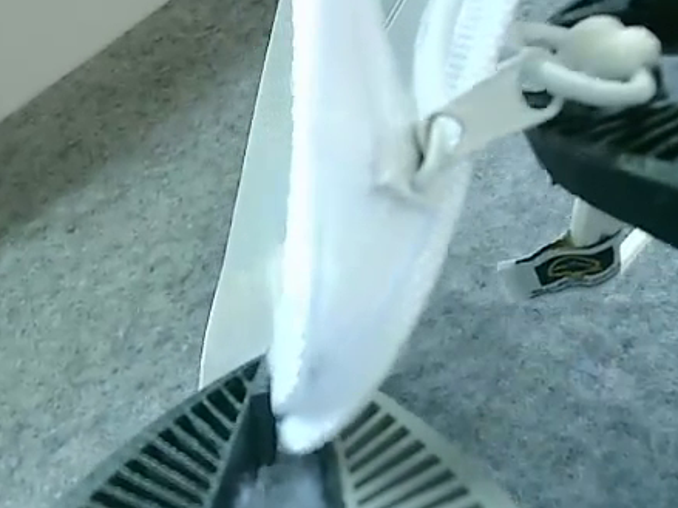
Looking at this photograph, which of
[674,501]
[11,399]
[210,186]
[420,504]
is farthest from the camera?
[210,186]

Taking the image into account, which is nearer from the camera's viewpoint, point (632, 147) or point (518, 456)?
point (632, 147)

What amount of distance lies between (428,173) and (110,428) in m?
0.23

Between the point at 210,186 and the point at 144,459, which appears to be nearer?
the point at 144,459

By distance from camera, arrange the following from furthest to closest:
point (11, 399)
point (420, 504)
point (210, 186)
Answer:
1. point (210, 186)
2. point (11, 399)
3. point (420, 504)

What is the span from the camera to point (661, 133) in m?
0.11

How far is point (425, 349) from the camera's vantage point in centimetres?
27.4

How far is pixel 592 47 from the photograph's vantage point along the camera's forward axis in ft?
0.40

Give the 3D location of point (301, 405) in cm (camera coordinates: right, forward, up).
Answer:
(-0.6, 11.0, -2.4)

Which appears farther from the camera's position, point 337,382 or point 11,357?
point 11,357

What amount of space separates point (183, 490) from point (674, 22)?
11.6cm

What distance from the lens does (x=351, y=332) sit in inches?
4.23

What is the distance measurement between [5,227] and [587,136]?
364 mm

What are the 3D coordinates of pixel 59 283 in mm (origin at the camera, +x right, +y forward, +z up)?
(-147, 359, -15)

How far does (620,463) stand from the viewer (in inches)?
9.07

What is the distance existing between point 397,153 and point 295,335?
0.105 feet

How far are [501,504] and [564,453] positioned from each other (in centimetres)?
16.0

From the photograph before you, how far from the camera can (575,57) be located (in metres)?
0.12

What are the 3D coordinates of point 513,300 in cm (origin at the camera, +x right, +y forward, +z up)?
(6.9, 27.8, -1.8)

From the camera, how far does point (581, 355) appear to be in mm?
257

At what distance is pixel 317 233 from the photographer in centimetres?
10.3

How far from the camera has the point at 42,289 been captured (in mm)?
359

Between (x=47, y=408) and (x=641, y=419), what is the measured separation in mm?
245
